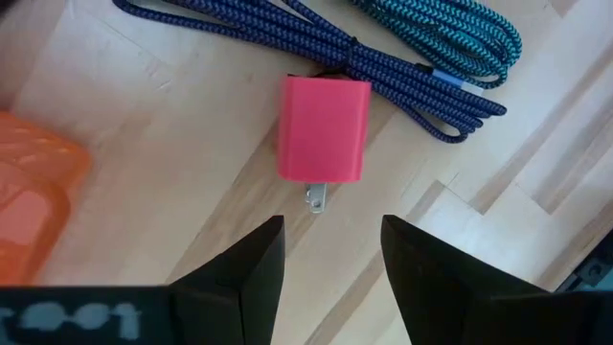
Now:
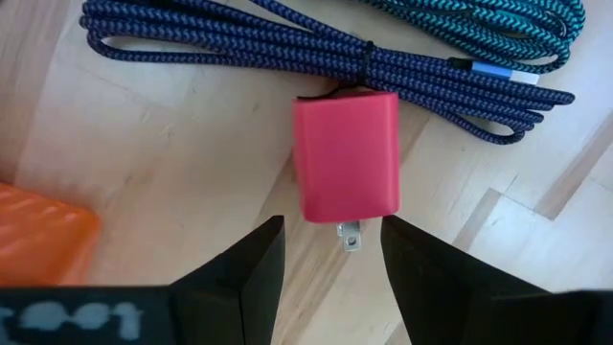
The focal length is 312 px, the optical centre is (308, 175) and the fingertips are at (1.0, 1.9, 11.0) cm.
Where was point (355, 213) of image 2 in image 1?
[323, 178]
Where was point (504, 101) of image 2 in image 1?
[454, 104]
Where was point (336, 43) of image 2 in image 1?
[327, 33]
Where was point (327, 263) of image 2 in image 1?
[292, 227]
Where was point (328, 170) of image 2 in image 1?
[306, 137]
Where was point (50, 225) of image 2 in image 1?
[39, 155]
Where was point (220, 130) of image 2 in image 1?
[215, 94]
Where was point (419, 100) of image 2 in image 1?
[387, 93]
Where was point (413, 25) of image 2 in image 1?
[390, 30]
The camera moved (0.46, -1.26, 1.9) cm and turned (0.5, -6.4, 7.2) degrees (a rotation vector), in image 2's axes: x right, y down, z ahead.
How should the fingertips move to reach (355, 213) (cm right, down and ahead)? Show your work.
Same point in image 1: (323, 178)
Lens distortion: small
Without the rotation = (323, 178) rotated by (-0.5, 6.4, -7.2) degrees = (359, 177)
Disparity in y = 177 - 213 = -36 px
Pixels from centre = 177 - 175 = 2 px
Depth = (focal length · move down - pixels from centre · move ahead) / disparity = (312 · (-1.26) - 2 · 1.9) / (-36) = (-393.12 - 3.8) / (-36) = -396.92 / (-36) = 11.0 cm
Right of the camera = (x - centre x) · depth / focal length = (355 - 308) · 11.0 / 312 = 1.7 cm
Down from the camera = (y - centre y) · depth / focal length = (213 - 175) · 11.0 / 312 = 1.3 cm
Offset = (right, down, depth) - fingertips = (1.7, 1.3, 11.0) - (1.0, 1.9, 11.0) = (0.7, -0.6, 0.0) cm
Is that point where the fingertips would close? yes
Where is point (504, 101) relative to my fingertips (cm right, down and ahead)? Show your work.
Same point in image 1: (454, 104)
Lens distortion: small
Without the rotation = (454, 104) rotated by (-0.5, 6.4, -7.2) degrees = (488, 82)
Disparity in y = 82 - 101 = -19 px
Pixels from centre = 82 - 175 = -93 px
Depth = (focal length · move down - pixels from centre · move ahead) / disparity = (312 · (-1.26) - (-93) · 1.9) / (-19) = (-393.12 - (-176.7)) / (-19) = -216.42 / (-19) = 11.4 cm
Right of the camera ≈ 7.3 cm
Down from the camera ≈ -2.8 cm
Offset = (right, down, depth) - fingertips = (7.3, -2.8, 11.4) - (1.0, 1.9, 11.0) = (6.3, -4.7, 0.4) cm
Is that point where the fingertips would close? no
